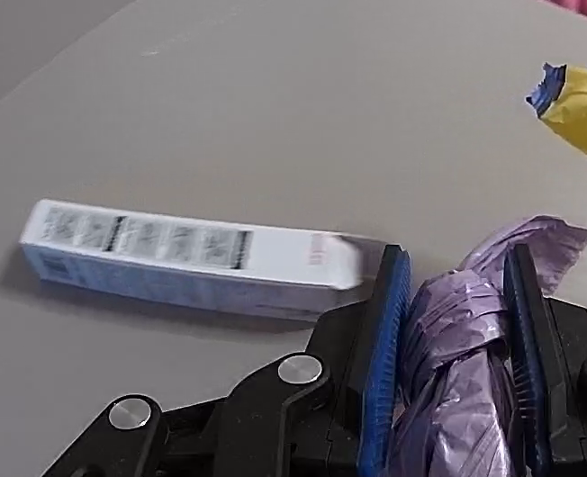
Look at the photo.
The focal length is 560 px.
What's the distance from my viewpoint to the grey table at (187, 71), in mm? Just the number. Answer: 327
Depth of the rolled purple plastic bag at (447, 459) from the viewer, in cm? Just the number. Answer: 8.3
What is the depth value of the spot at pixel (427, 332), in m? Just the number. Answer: 0.104
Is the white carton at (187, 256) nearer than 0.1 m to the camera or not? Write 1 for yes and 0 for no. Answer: 0
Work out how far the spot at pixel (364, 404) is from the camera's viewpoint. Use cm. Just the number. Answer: 7.9
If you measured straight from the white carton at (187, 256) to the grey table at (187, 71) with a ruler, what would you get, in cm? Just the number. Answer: 15.1
